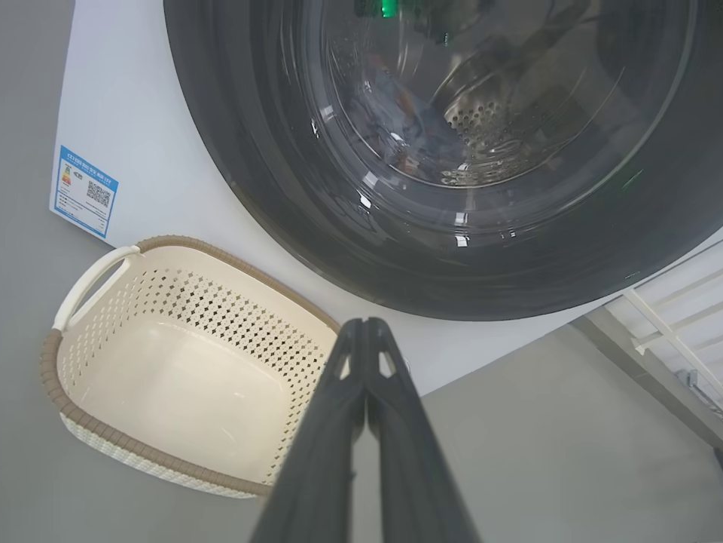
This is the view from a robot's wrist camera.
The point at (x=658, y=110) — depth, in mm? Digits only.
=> 267
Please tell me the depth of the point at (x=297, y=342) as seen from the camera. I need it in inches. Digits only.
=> 20.2
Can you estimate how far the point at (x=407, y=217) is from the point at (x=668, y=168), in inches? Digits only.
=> 8.8
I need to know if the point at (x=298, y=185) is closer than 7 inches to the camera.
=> nope
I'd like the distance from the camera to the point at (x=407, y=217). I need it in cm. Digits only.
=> 37.4
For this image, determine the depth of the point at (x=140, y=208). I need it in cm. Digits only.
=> 42.8
